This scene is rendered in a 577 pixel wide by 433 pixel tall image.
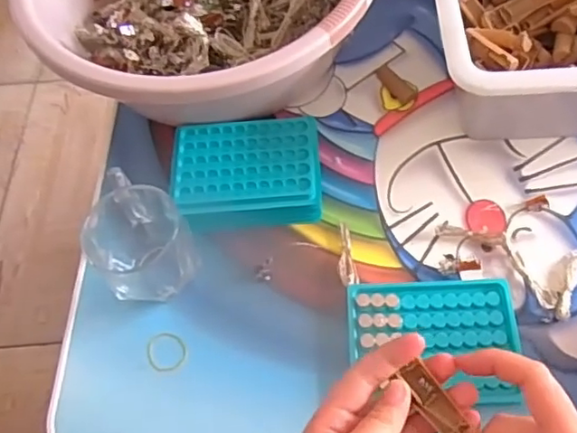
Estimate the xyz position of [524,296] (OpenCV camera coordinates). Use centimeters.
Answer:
(19.7, 6.6, 47.5)

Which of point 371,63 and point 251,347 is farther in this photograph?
point 371,63

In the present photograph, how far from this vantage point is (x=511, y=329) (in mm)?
455

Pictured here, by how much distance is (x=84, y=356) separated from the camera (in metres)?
0.482

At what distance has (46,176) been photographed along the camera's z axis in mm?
1193

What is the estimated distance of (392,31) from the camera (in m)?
0.610

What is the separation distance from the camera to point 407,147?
547mm

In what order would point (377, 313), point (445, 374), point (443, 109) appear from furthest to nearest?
1. point (443, 109)
2. point (377, 313)
3. point (445, 374)

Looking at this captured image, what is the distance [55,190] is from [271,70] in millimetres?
845

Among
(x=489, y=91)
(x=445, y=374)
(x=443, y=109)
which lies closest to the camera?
(x=445, y=374)

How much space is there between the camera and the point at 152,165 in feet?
1.816

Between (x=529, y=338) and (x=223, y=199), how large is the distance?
0.276 metres

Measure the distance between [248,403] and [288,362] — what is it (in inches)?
1.73

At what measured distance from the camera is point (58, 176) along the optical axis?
1.192 m

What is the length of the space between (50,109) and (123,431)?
97.9 cm

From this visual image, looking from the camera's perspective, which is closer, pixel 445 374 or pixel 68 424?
pixel 445 374

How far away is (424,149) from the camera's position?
54.5 centimetres

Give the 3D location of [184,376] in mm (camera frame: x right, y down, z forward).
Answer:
(-82, 127, 482)

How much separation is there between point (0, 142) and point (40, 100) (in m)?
0.121

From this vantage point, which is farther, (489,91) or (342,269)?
(342,269)

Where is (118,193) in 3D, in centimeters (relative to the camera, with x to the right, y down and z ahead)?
(-13.2, -1.9, 46.4)

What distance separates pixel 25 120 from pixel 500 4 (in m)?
1.093

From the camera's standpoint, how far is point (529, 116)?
53.2 cm
